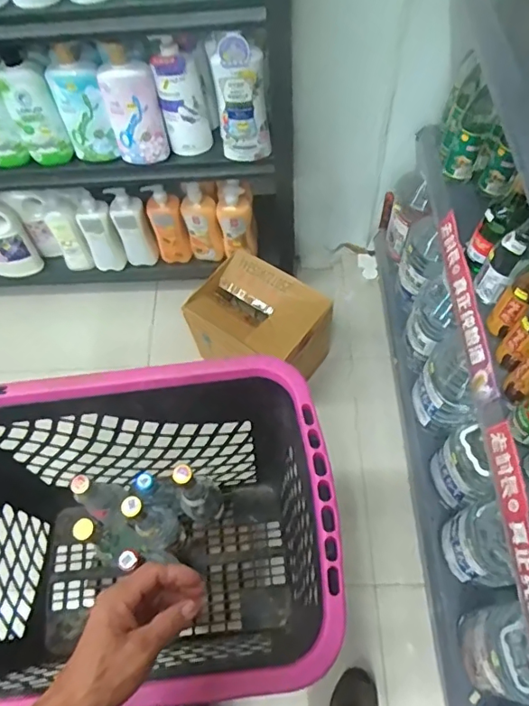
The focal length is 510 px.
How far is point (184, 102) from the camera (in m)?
1.089
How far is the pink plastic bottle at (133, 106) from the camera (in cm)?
112.1
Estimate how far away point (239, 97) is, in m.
1.052
